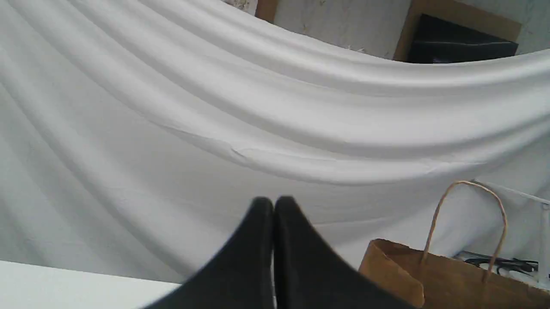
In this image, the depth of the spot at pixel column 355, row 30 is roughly 3.5 m.
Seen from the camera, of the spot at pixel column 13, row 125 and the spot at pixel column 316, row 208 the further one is the spot at pixel column 316, row 208.
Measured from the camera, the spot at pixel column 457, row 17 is 3.4 m away.
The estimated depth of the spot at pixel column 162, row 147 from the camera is 1.2 m.
